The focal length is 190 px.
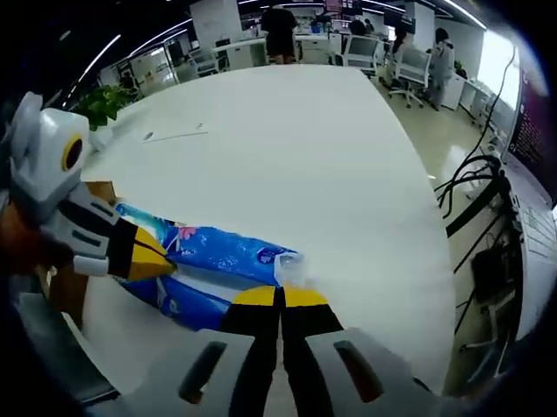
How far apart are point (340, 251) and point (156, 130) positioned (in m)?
0.603

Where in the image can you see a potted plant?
[101,104]

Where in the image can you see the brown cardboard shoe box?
(66,293)

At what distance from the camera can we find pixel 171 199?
27.2 cm

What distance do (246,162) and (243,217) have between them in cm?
10.6

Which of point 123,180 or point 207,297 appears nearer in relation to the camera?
point 207,297

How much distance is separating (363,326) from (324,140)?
0.953ft

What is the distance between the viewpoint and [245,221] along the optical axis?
0.233 m

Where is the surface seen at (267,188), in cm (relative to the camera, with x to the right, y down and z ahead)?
(-1.5, -2.8, 25.9)

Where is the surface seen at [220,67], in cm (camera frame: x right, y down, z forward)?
(-100.8, -245.0, 239.1)

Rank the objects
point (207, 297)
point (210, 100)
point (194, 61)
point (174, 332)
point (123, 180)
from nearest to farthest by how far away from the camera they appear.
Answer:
point (207, 297) < point (174, 332) < point (123, 180) < point (210, 100) < point (194, 61)

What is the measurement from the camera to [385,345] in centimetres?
12.8

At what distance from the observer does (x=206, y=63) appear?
2279 mm

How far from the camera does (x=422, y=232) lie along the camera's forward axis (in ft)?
0.624

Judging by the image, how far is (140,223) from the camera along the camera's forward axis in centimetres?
20.8

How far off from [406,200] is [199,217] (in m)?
0.298

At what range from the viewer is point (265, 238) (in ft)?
0.710

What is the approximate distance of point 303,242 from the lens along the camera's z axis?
0.209 metres

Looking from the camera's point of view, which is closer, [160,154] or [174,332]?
[174,332]
